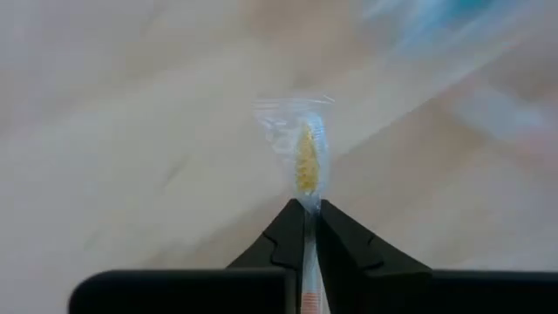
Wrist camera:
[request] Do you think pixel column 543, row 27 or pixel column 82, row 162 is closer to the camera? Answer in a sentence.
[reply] Out of pixel column 543, row 27 and pixel column 82, row 162, closest to the camera is pixel column 82, row 162.
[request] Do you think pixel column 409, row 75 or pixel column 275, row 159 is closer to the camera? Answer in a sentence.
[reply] Between pixel column 409, row 75 and pixel column 275, row 159, the one closer to the camera is pixel column 275, row 159.
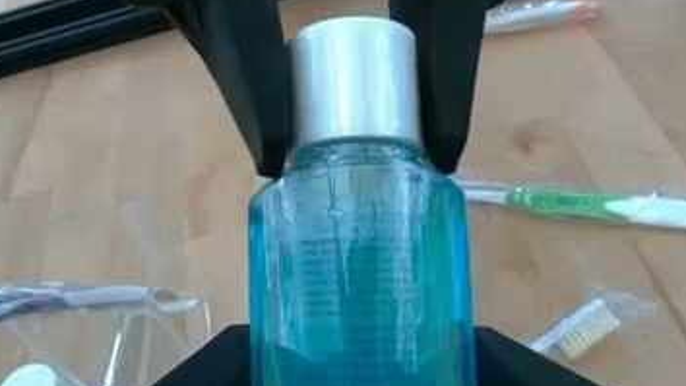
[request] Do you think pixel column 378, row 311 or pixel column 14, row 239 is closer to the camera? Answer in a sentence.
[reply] Out of pixel column 378, row 311 and pixel column 14, row 239, closest to the camera is pixel column 378, row 311.
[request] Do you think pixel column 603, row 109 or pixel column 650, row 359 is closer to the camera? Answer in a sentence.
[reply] Between pixel column 603, row 109 and pixel column 650, row 359, the one closer to the camera is pixel column 650, row 359.
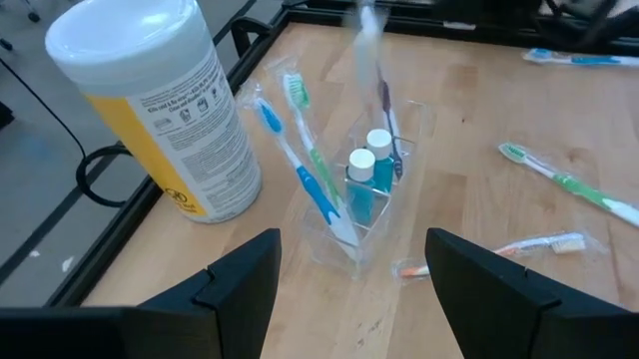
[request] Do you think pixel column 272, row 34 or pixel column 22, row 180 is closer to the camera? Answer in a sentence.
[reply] Out of pixel column 272, row 34 and pixel column 22, row 180, closest to the camera is pixel column 272, row 34.
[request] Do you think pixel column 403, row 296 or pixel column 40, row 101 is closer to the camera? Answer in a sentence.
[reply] Between pixel column 403, row 296 and pixel column 40, row 101, the one closer to the camera is pixel column 403, row 296.
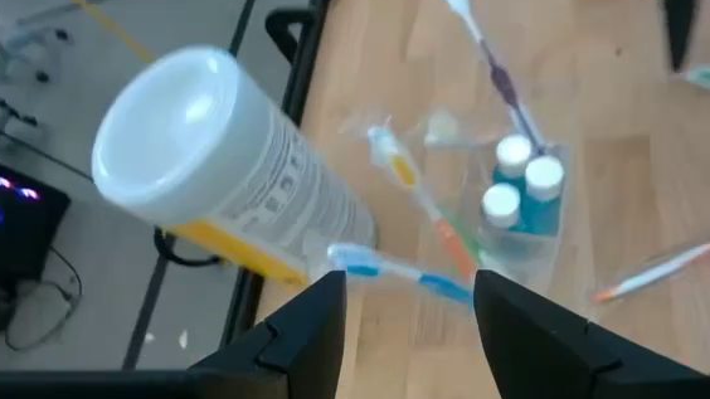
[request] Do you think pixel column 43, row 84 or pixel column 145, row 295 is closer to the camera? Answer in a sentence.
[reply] Out of pixel column 43, row 84 and pixel column 145, row 295, closest to the camera is pixel column 145, row 295.
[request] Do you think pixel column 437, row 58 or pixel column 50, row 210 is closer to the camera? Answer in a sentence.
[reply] Between pixel column 437, row 58 and pixel column 50, row 210, the one closer to the camera is pixel column 437, row 58.
